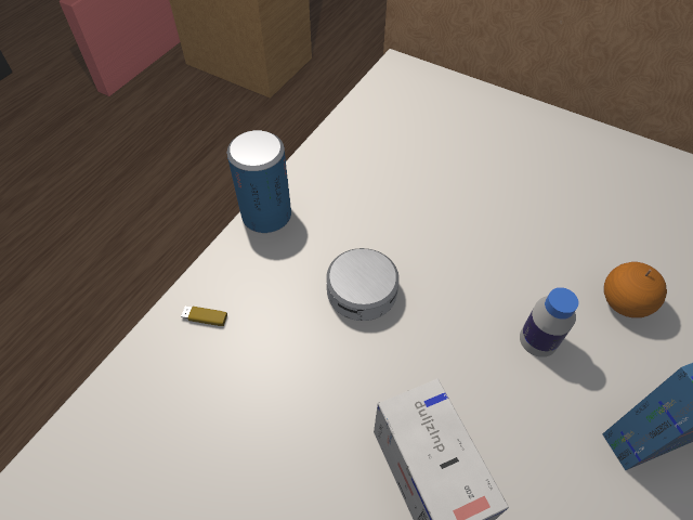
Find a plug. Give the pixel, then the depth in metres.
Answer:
[205,315], 0.643 metres

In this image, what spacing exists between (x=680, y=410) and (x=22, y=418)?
4.630 ft

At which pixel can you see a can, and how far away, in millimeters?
(362, 284), 638 millimeters

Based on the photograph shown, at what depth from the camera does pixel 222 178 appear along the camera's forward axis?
181.3 cm

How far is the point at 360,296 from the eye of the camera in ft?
2.061

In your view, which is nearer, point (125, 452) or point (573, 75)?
point (125, 452)

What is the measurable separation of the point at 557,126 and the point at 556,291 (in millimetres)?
379

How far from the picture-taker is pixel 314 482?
0.545 m

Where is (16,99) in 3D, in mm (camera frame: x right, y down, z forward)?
(-1207, -588, 2035)

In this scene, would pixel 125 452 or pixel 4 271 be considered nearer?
pixel 125 452

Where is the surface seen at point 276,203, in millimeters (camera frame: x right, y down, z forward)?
(-86, -70, 681)

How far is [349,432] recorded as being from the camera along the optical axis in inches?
22.59

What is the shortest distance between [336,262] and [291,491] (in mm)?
253

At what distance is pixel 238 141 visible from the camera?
647mm

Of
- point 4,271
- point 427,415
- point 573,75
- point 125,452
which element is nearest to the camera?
point 427,415

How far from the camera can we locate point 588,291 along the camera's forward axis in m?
0.675

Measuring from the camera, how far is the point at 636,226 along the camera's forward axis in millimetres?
734

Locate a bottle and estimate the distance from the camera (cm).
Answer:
[549,322], 57.3 cm

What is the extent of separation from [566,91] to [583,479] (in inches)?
22.34

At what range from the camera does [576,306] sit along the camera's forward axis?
22.09 inches
